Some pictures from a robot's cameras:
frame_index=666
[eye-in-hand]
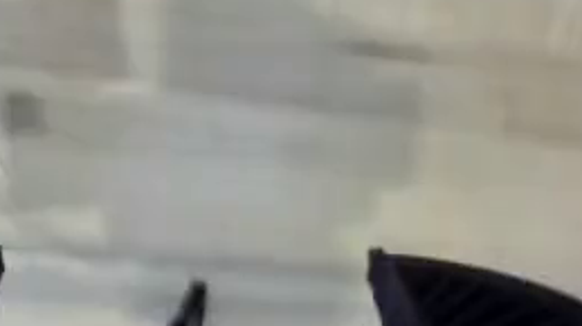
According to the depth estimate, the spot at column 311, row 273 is 42.7 cm from the camera.
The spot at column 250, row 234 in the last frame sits 41.2 cm from the camera.
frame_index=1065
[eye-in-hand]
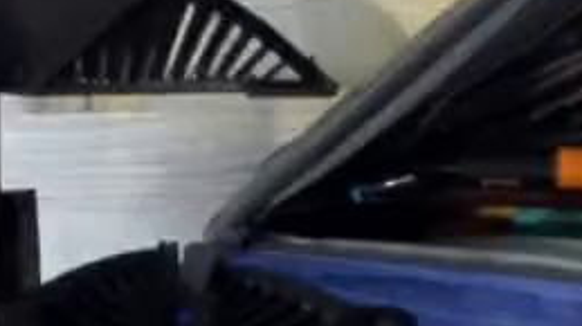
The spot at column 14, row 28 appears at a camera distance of 22.0 cm.
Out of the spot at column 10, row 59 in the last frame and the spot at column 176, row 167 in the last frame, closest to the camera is the spot at column 10, row 59 in the last frame.
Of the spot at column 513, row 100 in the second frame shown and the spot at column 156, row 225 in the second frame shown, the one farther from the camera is the spot at column 156, row 225 in the second frame shown.
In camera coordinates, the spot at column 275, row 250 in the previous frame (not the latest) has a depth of 41.8 cm.
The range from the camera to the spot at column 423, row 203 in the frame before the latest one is 43.5 cm.
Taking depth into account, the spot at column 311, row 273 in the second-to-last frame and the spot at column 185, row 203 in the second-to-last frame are 7.7 cm apart.
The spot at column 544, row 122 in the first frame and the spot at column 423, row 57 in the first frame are 7.7 cm apart.
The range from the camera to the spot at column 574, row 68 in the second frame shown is 25.0 cm.
